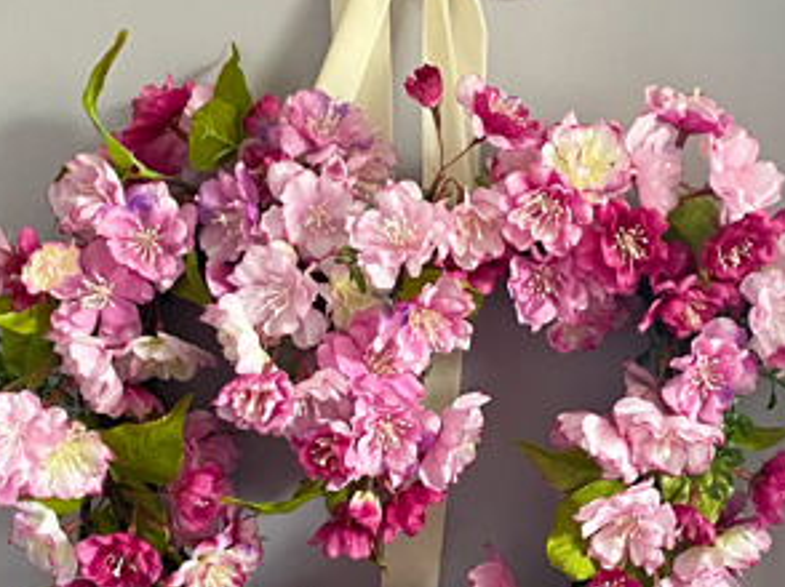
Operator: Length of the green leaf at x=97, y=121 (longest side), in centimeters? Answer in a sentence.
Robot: The overall length of the green leaf at x=97, y=121 works out to 5.5 cm.
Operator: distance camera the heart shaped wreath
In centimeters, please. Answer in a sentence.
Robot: The camera sees the heart shaped wreath at a depth of 89.9 cm.
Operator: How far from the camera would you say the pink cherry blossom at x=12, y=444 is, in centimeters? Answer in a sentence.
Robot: As far as I can tell, the pink cherry blossom at x=12, y=444 is 91.8 cm from the camera.
